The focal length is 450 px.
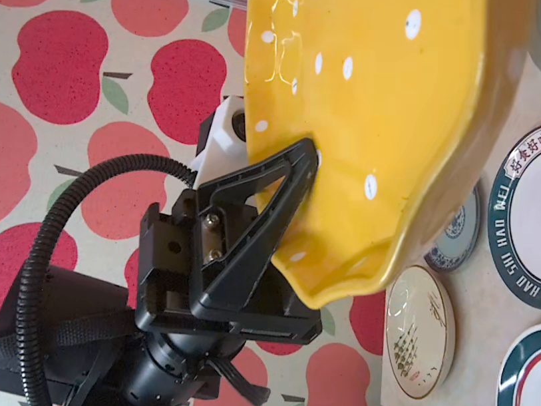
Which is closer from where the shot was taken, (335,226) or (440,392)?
(335,226)

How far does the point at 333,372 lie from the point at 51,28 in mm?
752

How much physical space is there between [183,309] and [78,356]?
0.088 m

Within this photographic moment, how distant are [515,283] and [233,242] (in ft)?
1.250

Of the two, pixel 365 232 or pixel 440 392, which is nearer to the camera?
pixel 365 232

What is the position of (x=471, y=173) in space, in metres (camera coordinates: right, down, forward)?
(0.051, -0.007, 0.106)

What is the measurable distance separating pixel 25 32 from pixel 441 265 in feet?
2.478

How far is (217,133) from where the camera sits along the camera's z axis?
0.956 feet

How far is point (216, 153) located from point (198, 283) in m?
0.096

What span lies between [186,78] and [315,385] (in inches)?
22.91

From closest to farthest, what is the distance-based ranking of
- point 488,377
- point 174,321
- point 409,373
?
point 174,321 → point 488,377 → point 409,373

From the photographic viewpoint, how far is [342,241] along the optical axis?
6.81 inches

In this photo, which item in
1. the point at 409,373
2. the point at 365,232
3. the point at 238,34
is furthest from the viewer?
the point at 238,34

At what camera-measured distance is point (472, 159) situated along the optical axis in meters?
0.101

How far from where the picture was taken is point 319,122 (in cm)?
19.8

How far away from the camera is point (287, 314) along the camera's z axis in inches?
9.16

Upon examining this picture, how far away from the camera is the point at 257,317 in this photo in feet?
0.746

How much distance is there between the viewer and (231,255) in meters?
0.212

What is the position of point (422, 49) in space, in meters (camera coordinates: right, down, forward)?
(0.045, -0.042, 0.126)

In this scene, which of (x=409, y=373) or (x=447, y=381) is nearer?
(x=447, y=381)

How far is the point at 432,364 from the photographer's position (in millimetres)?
618

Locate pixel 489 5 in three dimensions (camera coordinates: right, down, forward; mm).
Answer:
(44, -37, 83)

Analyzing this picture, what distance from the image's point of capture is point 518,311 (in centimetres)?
47.5
